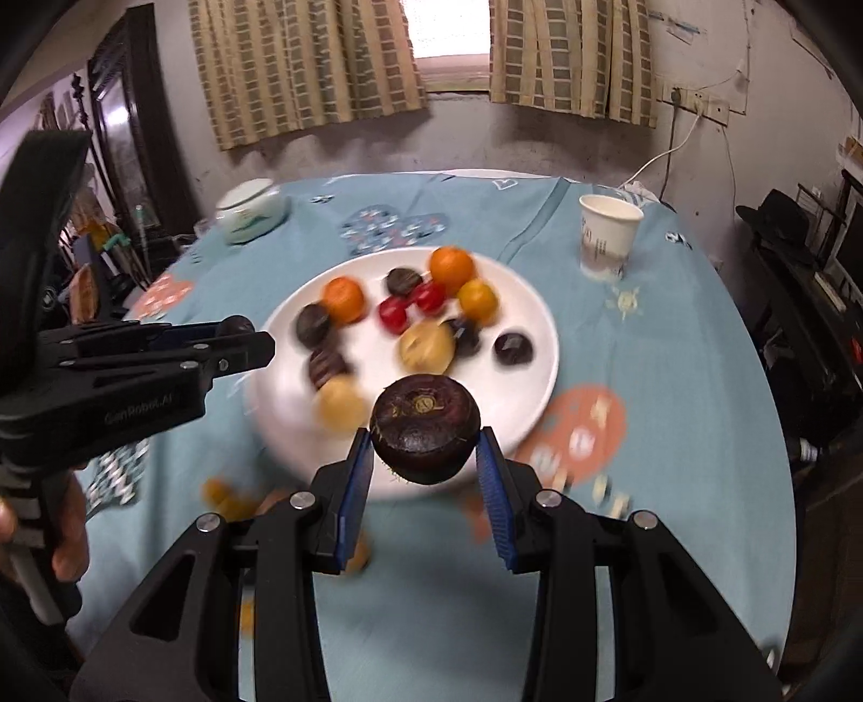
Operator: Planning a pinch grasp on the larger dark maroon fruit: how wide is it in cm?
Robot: 4cm.
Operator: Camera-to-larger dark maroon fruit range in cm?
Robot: 11cm.
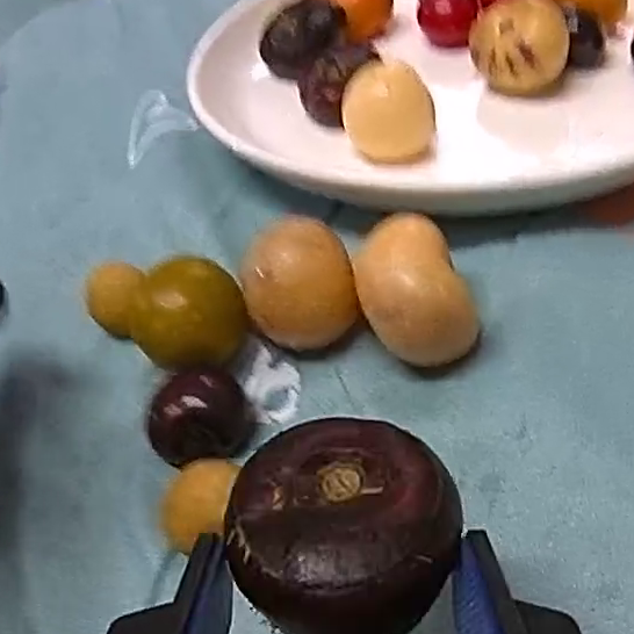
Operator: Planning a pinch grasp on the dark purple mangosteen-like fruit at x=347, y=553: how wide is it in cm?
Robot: 4cm.
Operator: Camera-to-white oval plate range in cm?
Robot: 29cm.
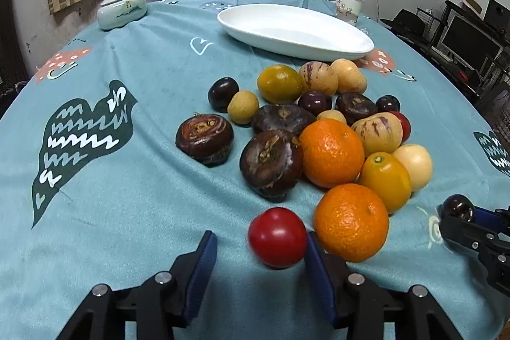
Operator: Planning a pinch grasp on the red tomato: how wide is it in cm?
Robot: 3cm.
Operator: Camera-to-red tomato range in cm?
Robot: 10cm.
